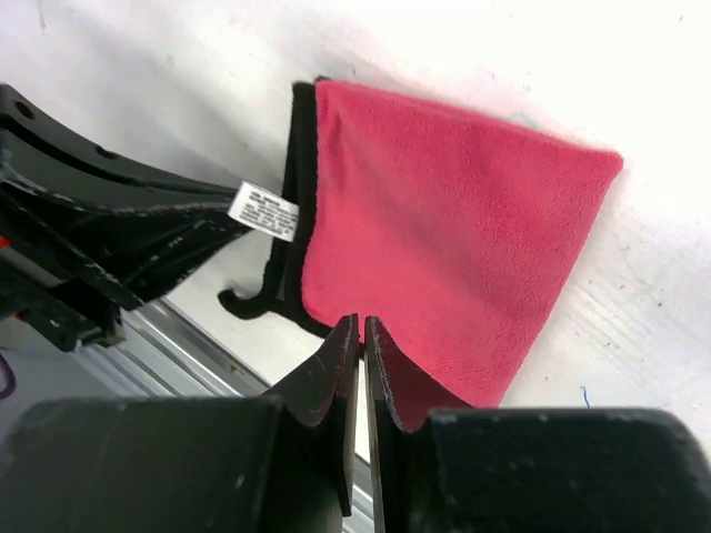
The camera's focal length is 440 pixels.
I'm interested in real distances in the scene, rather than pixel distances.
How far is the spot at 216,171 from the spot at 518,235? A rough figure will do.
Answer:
around 18 cm
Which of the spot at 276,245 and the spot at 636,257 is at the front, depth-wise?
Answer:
the spot at 636,257
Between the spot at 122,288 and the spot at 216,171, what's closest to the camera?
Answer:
the spot at 122,288
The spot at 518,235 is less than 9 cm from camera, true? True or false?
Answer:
false
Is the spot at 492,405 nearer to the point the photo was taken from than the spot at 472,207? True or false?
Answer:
false
